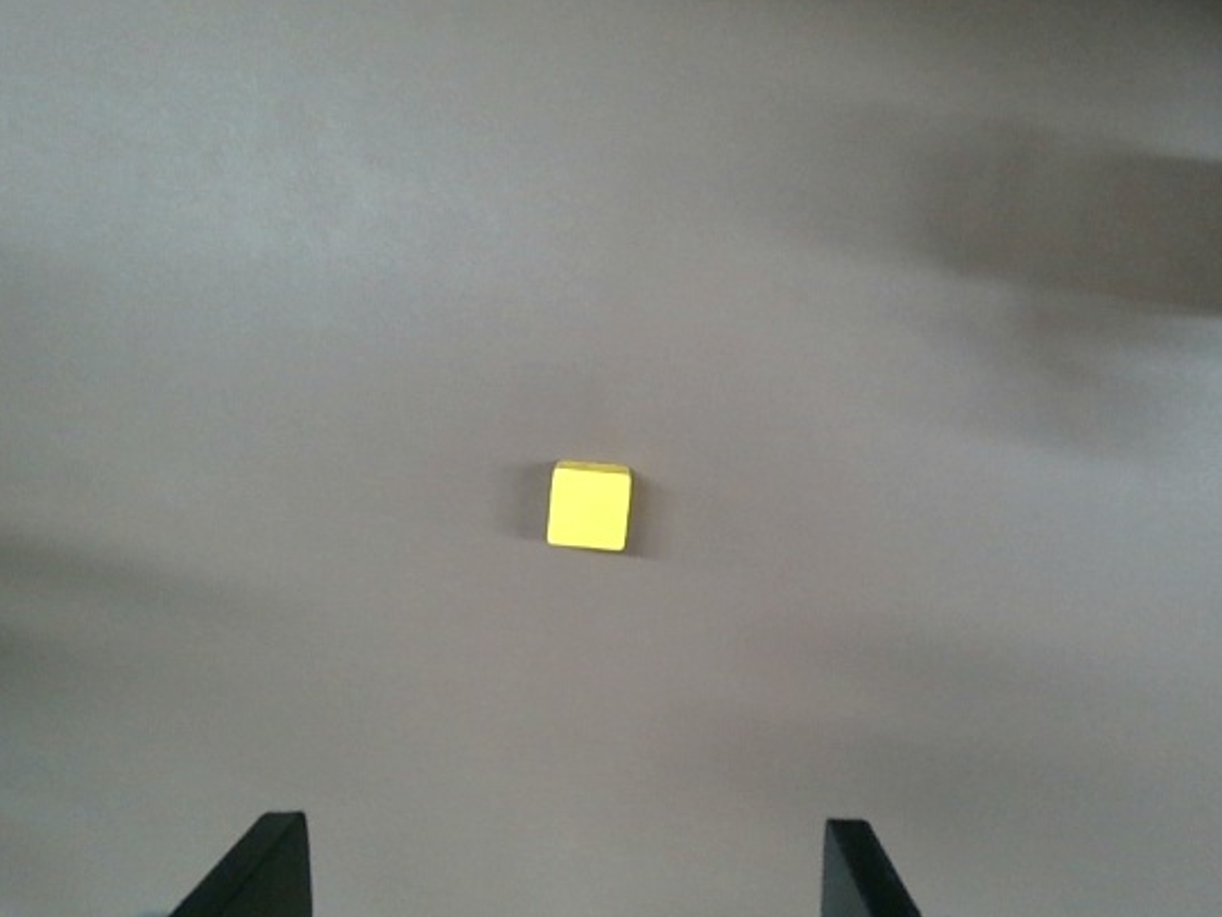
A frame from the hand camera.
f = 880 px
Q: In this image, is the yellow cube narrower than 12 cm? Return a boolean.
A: true
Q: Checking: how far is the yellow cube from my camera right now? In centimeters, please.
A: 55.5 cm
